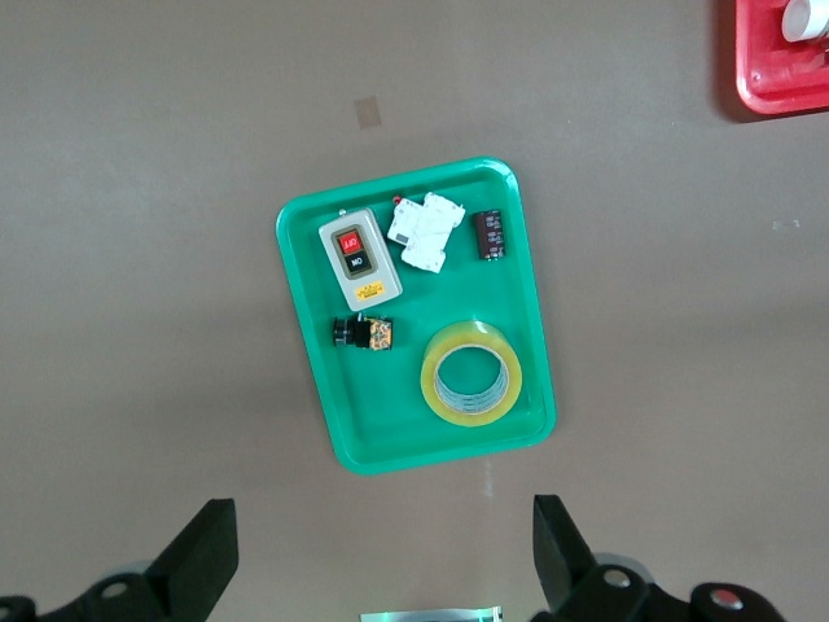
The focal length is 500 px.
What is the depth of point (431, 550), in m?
0.660
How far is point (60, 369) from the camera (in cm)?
61.6
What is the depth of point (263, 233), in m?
0.571
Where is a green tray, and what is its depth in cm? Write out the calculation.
Position in the image: (376, 421)
Edges: (390, 176), (447, 460)
Size in pixels = sqrt((447 - 390)^2 + (460 - 176)^2) = 290 px
Real size: about 33.7 cm
Distance = focal length * real size / size in pixels = 500 * 33.7 / 290 = 58.1 cm
